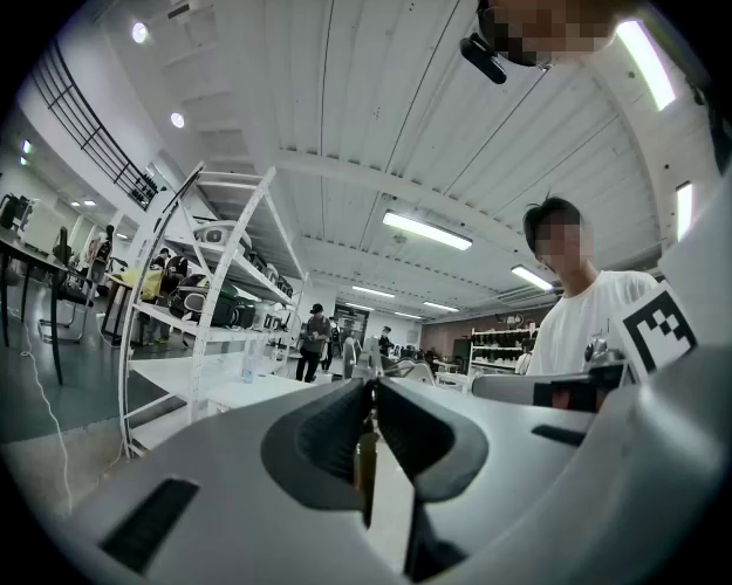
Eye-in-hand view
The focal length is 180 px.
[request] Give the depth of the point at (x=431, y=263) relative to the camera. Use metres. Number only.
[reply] 3.39
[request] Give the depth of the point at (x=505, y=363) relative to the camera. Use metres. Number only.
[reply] 3.41
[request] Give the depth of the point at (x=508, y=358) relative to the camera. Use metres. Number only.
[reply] 3.37
